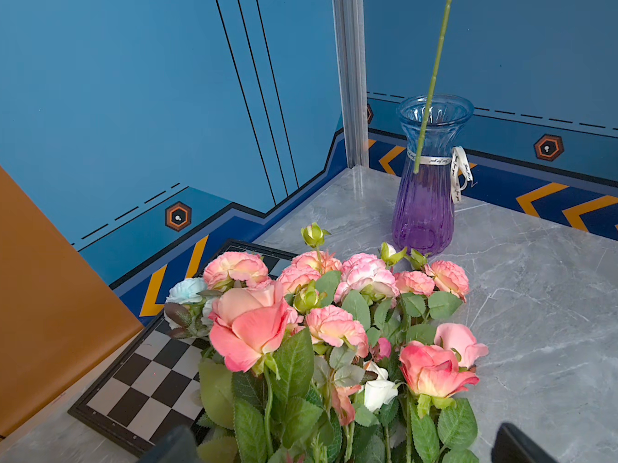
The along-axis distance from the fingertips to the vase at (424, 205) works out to 407 millimeters.
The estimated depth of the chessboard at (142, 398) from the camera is 373 millimeters.
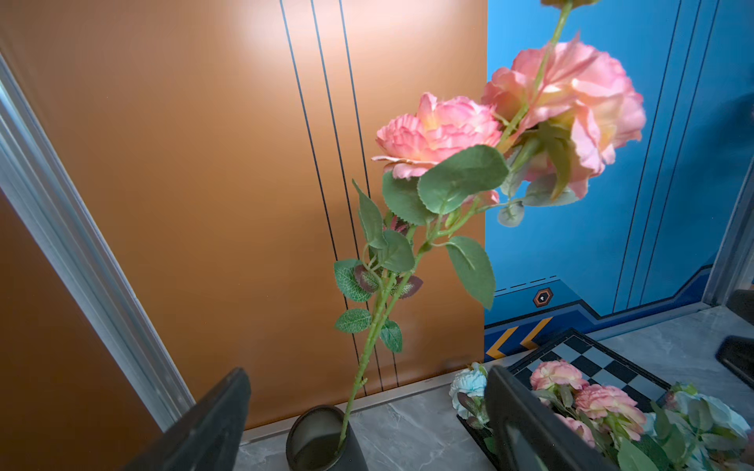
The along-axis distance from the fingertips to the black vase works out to 107 millimeters.
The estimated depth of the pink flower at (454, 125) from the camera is 126 millimeters.
